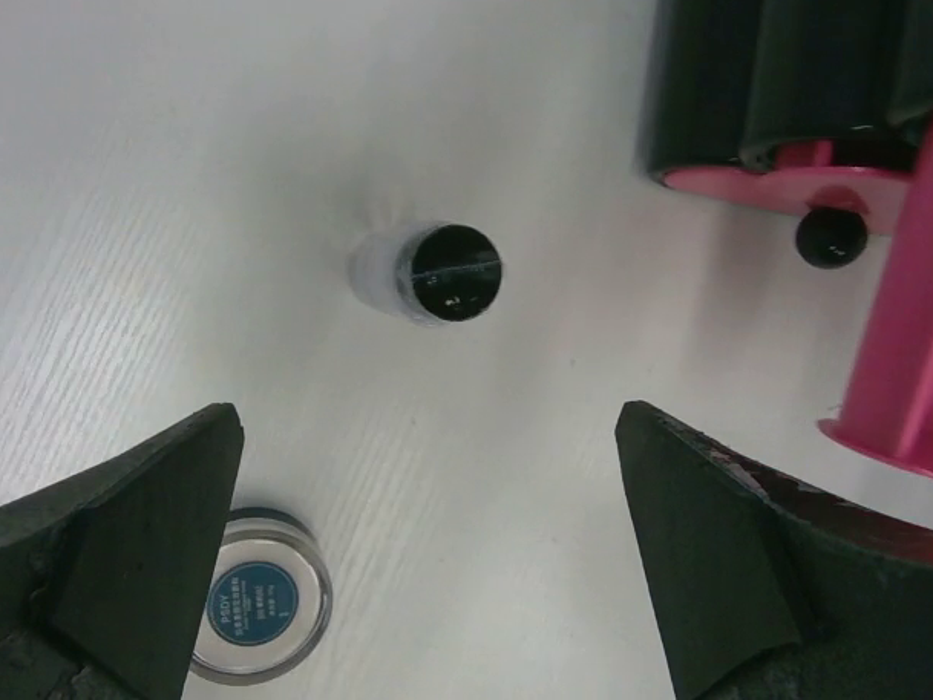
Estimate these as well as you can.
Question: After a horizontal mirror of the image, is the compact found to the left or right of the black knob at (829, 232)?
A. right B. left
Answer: A

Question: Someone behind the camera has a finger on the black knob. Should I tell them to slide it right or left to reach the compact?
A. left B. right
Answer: A

